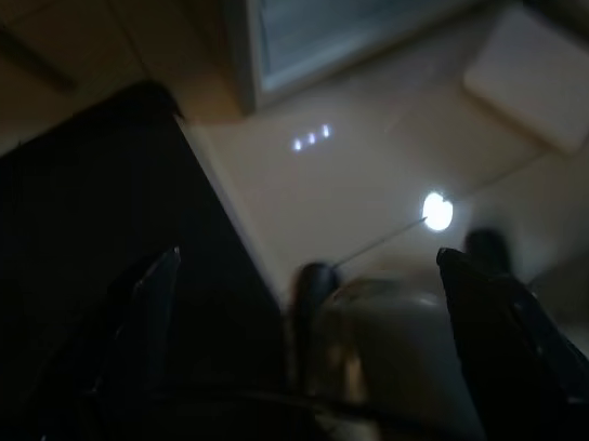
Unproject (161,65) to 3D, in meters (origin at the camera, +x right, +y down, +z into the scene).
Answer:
(-0.200, -0.234, 0.639)

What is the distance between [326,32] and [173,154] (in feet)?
0.90

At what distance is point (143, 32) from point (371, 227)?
1.490ft

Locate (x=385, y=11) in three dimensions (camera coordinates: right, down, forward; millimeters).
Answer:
(118, -271, 555)

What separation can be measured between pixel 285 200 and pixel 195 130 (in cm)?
17.0

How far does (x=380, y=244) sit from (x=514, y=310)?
0.59m

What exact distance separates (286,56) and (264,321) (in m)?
0.36

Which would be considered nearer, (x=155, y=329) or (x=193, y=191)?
(x=155, y=329)

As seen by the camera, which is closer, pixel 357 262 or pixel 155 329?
pixel 155 329

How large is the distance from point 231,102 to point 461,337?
0.60 m

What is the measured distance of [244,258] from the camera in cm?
63.2

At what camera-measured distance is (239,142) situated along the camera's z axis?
648mm

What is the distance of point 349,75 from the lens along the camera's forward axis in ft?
2.18

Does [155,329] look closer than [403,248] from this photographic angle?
Yes

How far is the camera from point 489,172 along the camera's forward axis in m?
0.68

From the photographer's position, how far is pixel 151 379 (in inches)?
3.40

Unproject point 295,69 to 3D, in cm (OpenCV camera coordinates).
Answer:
(0.0, -19.7, 56.0)

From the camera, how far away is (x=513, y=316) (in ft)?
0.25

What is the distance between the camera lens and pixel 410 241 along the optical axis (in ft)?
2.20

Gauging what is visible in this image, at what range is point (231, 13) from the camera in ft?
1.23

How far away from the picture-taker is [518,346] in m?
0.07
